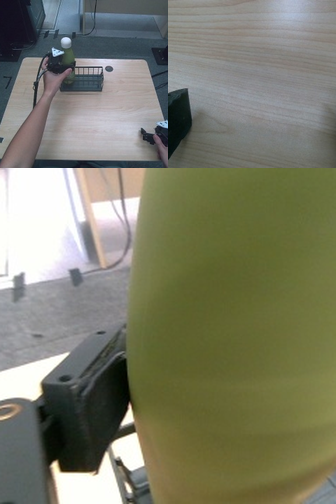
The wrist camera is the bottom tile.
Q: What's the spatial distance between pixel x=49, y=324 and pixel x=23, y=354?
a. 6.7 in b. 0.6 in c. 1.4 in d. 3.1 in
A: a.
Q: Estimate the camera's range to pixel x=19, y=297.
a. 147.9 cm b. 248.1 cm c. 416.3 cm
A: a.
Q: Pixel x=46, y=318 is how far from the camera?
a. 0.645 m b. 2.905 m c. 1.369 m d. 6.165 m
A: c.
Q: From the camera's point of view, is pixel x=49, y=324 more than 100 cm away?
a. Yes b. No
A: a.
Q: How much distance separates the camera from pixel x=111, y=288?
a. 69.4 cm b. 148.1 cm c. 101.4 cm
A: b.
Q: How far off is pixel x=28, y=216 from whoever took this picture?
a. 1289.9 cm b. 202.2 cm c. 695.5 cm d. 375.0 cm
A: b.
